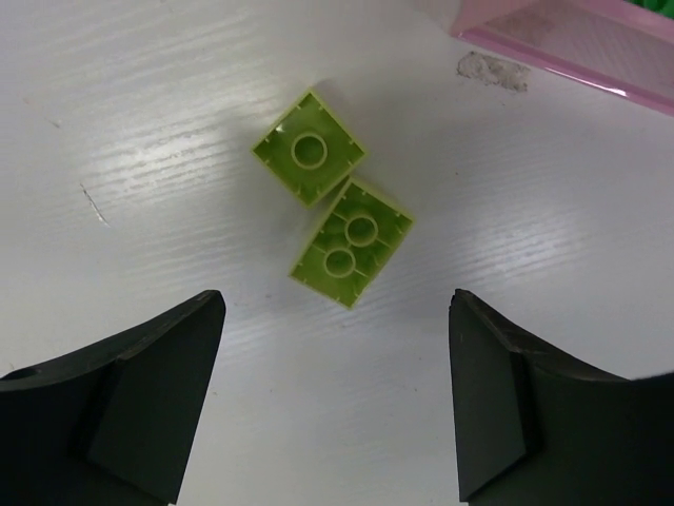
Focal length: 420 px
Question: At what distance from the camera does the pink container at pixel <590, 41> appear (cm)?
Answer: approximately 16.0 cm

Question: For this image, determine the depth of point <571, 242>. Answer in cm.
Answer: approximately 19.3 cm

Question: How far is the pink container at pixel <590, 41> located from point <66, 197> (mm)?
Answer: approximately 222 mm

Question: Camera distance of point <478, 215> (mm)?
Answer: approximately 186 mm

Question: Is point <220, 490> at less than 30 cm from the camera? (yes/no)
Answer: yes

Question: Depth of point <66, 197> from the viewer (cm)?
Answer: approximately 17.3 cm

